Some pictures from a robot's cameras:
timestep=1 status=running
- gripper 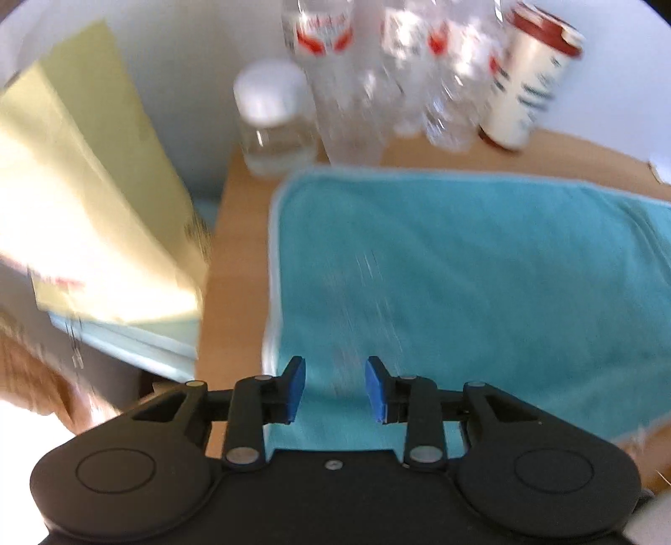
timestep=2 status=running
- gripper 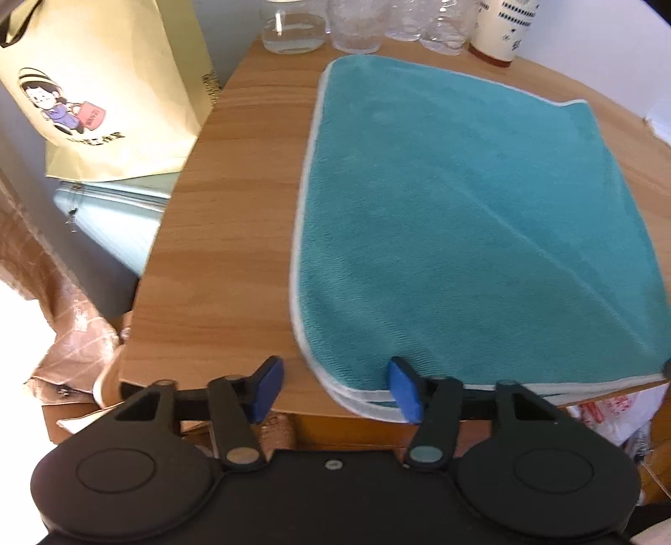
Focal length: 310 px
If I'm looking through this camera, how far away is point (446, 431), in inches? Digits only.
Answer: 2.6
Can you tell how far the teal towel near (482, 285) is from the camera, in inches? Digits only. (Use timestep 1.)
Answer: 10.5
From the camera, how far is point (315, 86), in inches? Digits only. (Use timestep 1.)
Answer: 10.4
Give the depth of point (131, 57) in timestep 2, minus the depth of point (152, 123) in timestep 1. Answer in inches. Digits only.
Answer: -6.7
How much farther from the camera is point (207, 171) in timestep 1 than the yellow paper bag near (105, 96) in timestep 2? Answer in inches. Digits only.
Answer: 9.6
